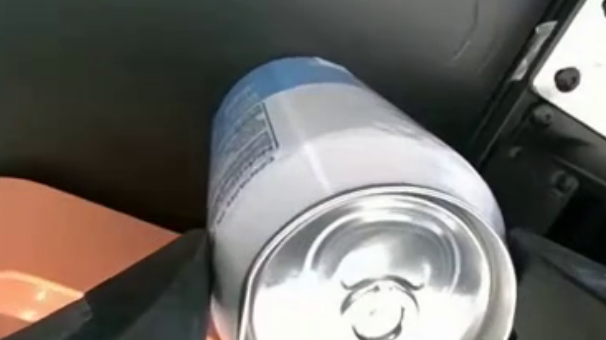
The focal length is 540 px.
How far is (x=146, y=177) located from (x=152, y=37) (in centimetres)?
5.3

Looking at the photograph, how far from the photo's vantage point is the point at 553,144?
0.614 ft

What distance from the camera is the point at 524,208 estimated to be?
17.7cm

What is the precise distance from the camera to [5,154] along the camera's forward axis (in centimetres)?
19.5

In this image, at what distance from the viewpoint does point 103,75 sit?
190 mm

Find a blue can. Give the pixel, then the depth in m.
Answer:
(345, 279), 0.099 m

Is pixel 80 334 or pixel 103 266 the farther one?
pixel 103 266

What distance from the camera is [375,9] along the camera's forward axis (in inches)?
7.62

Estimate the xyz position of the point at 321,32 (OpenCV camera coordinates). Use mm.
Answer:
(7, -50, 194)

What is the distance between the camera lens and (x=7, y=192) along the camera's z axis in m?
0.175

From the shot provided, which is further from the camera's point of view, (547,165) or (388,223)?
(547,165)

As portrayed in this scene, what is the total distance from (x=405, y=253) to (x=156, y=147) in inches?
5.04

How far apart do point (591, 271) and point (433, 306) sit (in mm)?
30

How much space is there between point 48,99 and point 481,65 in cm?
16.0

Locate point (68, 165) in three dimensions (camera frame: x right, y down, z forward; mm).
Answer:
(-87, -2, 199)

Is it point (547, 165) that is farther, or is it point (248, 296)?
point (547, 165)

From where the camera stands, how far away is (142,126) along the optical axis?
0.198 m

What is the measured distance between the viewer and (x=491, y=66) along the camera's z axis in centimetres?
20.6
